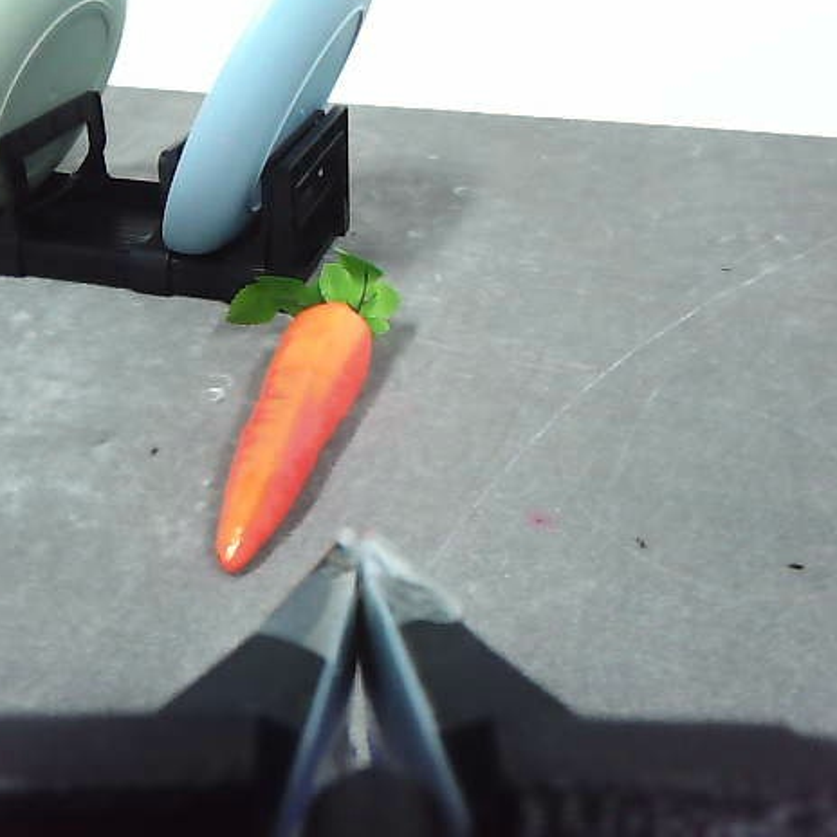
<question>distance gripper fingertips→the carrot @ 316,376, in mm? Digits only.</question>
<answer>202</answer>
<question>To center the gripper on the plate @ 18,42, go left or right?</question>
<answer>left</answer>
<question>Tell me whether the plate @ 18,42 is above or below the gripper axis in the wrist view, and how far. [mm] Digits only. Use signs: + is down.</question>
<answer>-91</answer>
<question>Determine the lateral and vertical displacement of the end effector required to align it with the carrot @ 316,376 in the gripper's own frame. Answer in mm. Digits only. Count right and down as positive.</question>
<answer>-18, 38</answer>
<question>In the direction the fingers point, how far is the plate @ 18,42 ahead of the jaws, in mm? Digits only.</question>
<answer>311</answer>
